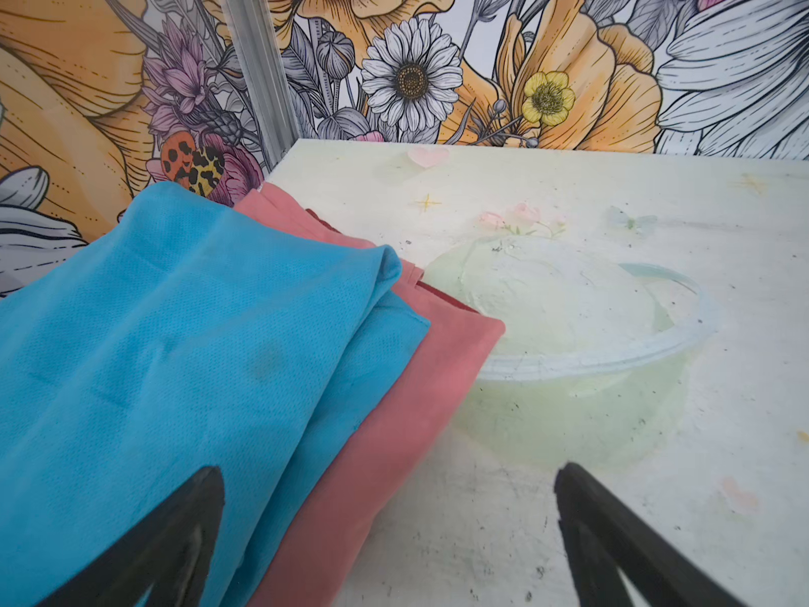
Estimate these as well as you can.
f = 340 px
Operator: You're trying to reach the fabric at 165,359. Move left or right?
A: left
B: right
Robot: A
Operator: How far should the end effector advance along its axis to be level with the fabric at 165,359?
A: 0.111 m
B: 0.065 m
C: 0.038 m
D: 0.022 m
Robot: B
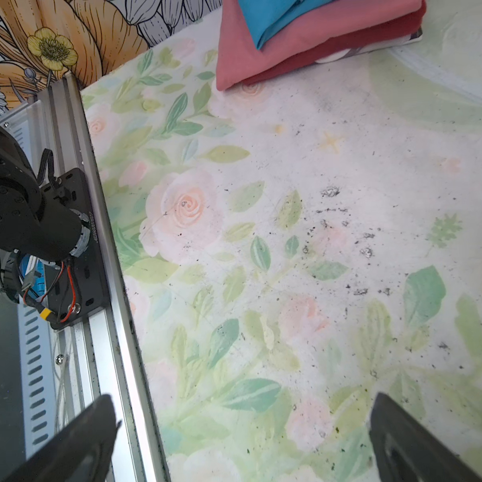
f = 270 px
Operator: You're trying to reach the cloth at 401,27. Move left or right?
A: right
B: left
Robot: A
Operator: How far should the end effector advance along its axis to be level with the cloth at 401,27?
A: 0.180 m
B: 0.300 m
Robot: B
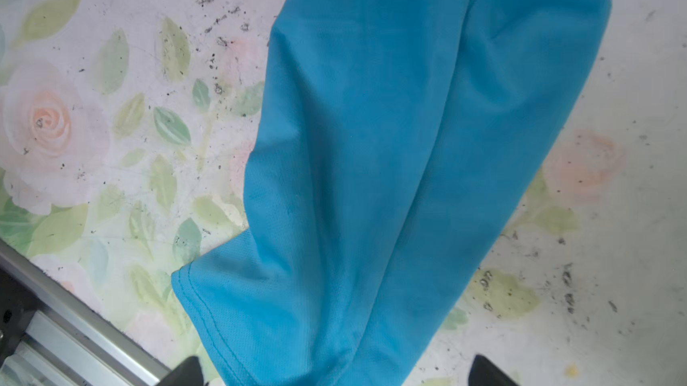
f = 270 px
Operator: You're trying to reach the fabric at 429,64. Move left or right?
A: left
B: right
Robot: B
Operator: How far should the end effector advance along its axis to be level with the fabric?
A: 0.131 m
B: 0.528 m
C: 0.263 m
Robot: A
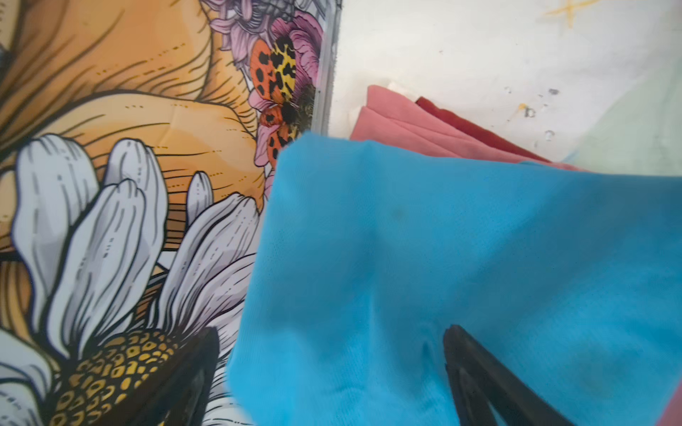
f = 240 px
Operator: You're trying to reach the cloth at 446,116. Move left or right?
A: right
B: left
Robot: A
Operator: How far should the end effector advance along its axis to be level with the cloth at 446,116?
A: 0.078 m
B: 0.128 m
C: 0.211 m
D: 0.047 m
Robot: B
